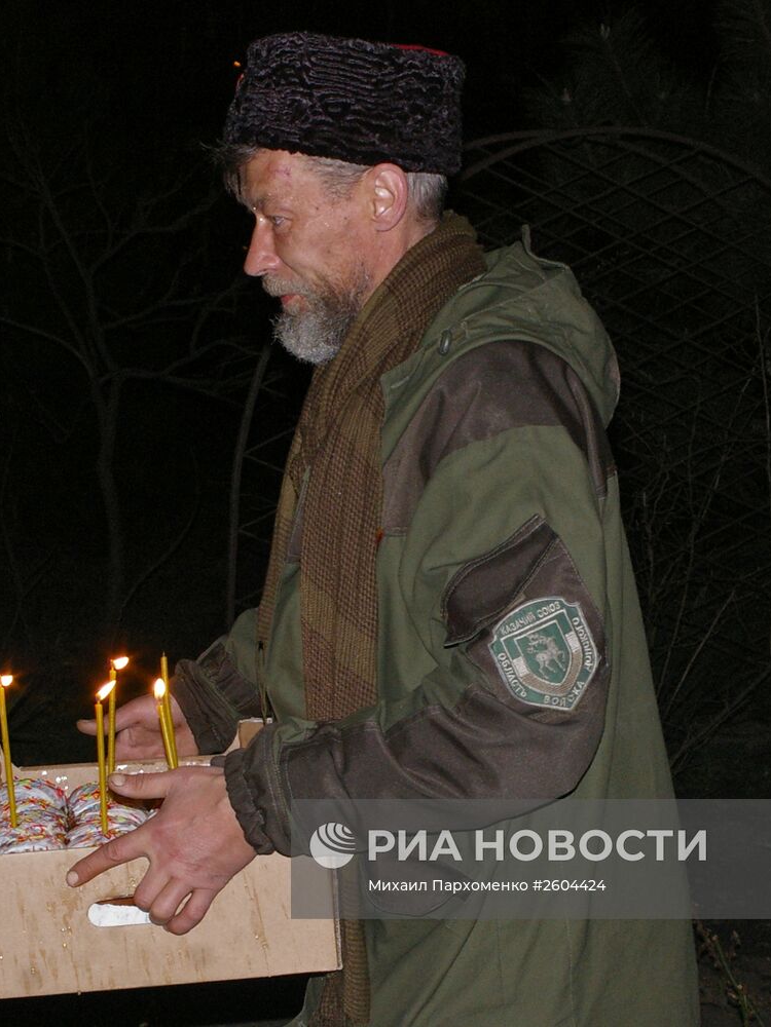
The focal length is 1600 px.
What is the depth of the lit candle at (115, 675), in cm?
233.6
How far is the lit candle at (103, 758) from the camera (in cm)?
221.5
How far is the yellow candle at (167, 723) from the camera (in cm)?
233.2
